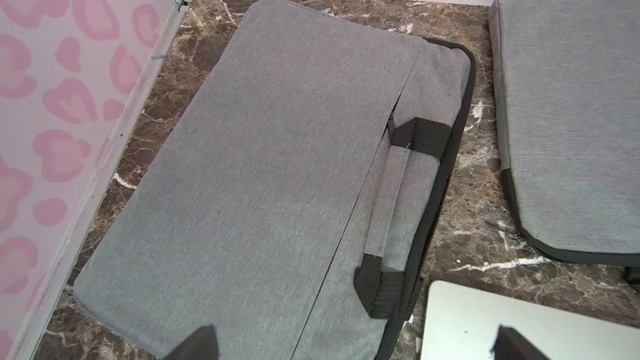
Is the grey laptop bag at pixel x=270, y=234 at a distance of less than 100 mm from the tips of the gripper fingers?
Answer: No.
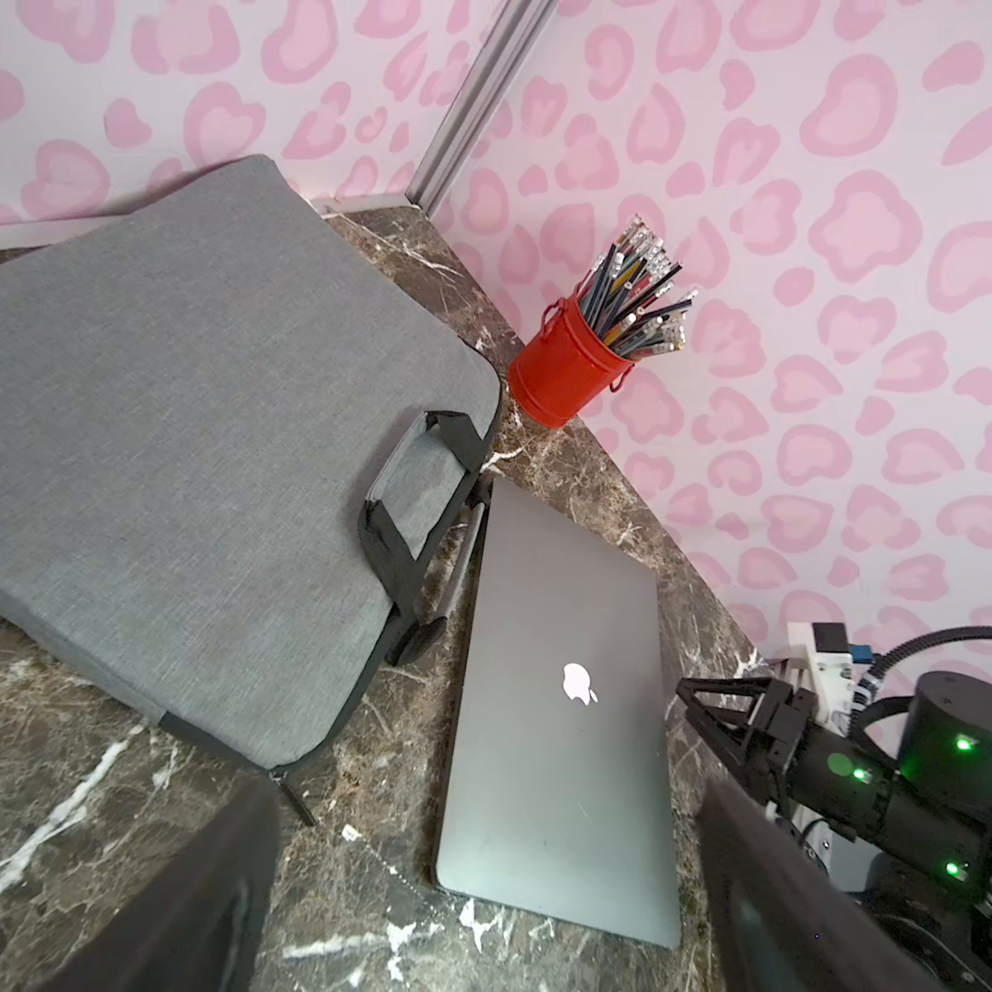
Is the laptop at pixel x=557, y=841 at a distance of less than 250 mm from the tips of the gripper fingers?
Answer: No.
